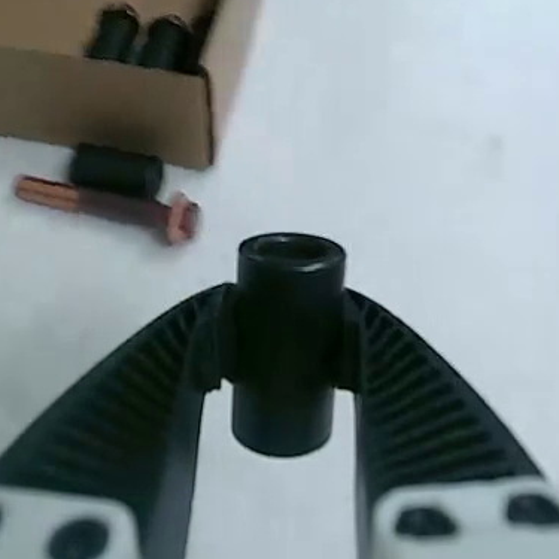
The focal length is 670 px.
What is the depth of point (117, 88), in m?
0.259
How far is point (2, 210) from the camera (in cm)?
26.8
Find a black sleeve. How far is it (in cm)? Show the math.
Pixel: (286, 333)
Opposite edges: (292, 233), (292, 456)
Size in the image = 456 − 233 = 223 px
Real size ≈ 4.5 cm
Depth = focal length × real size / size in the image = 670 × 4.5 / 223 = 13.5 cm
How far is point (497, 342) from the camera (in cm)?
25.0
